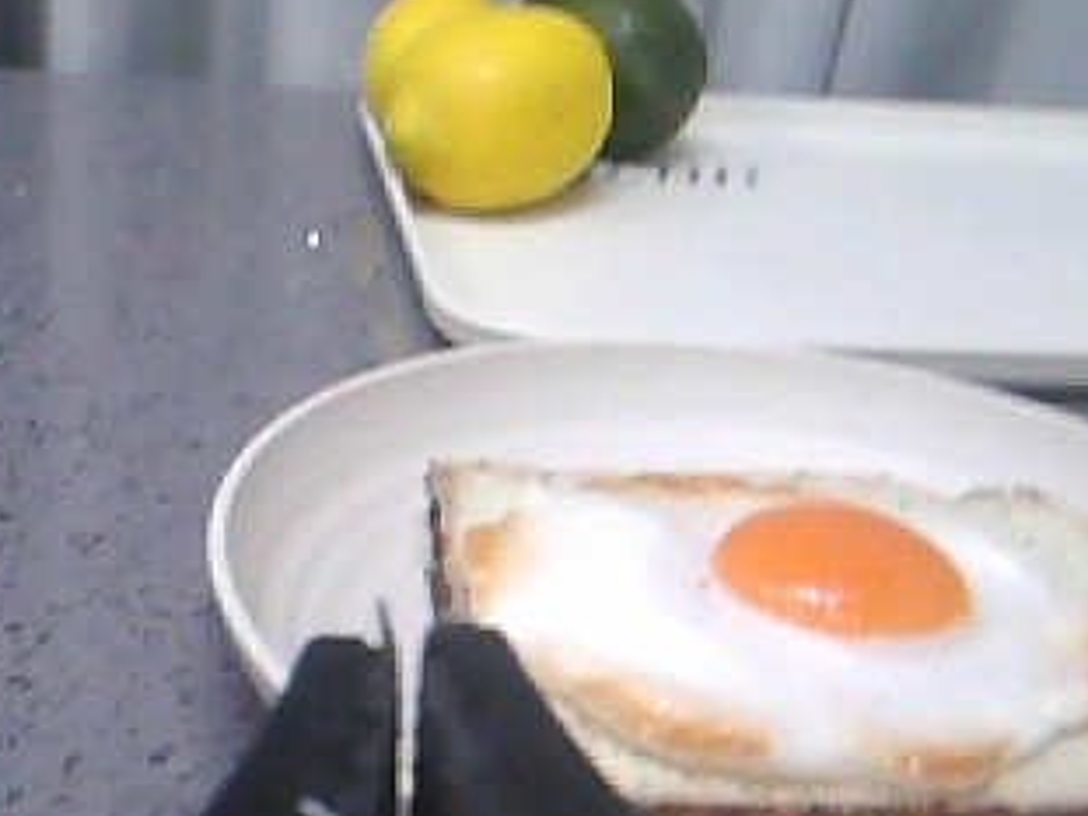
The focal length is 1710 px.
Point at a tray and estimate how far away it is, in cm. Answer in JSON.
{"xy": [981, 243], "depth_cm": 57.2}
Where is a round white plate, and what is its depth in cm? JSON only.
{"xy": [320, 506], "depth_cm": 32.7}
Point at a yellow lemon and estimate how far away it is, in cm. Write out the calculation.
Location: (502, 96)
Endpoints: (386, 106), (610, 106)
Size in the image = 610 − 386 = 224 px
True size ≈ 7.3 cm
Depth = focal length × true size / size in the image = 1710 × 7.3 / 224 = 55.7 cm
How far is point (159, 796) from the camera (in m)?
0.26
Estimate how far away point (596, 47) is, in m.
0.56
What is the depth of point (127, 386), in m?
0.41
